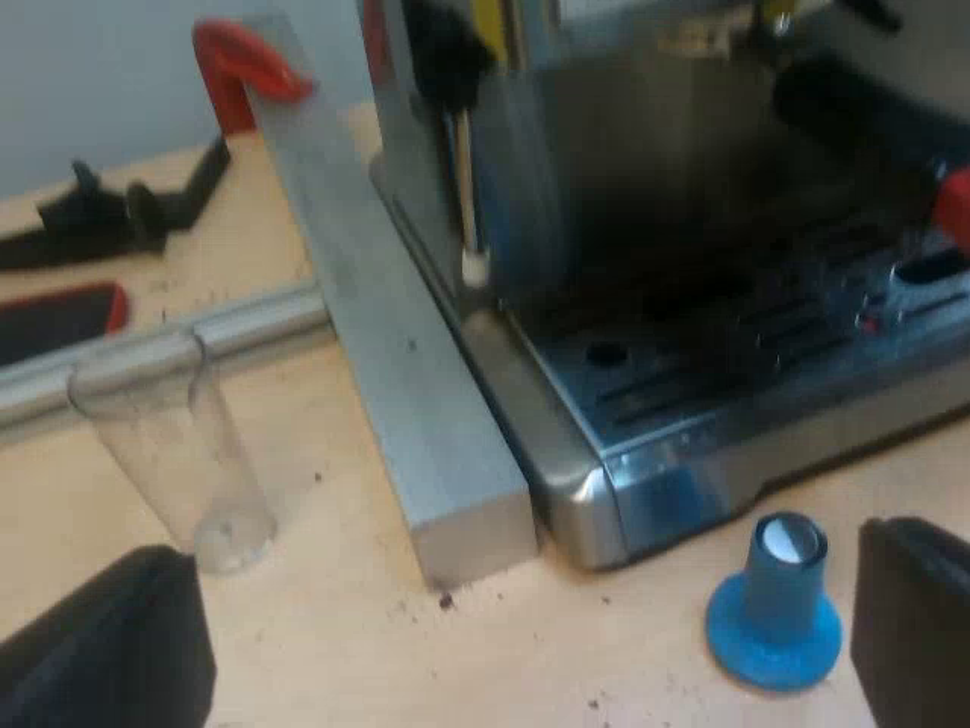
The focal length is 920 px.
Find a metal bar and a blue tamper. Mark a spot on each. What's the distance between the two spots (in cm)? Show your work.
Metal bar: at (387, 334), depth ~ 44.8 cm
Blue tamper: at (778, 607), depth ~ 33.0 cm
Offset in the image plane ~ 18.6 cm
Depth offset = 44.8 - 33.0 = 11.8 cm
Distance = sqrt(offset in the image plane**2 + depth offset**2) = sqrt(18.6**2 + 11.8**2) = 22.0 cm
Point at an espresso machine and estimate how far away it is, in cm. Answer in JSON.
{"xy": [667, 228], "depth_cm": 46.5}
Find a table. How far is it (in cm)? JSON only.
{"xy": [349, 652], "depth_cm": 38.2}
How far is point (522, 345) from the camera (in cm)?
42.9
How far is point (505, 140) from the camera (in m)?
0.397
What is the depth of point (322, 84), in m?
0.642
